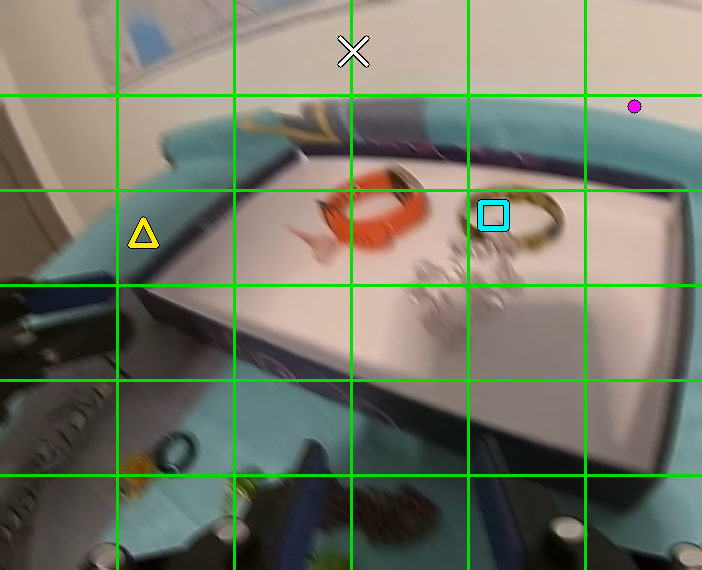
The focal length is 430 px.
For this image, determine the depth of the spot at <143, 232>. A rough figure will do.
Roughly 39cm.

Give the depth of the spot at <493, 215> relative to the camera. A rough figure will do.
It's about 25cm away.

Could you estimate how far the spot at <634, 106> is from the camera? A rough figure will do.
The depth is 24cm.

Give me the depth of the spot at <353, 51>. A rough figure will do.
Estimated at 36cm.

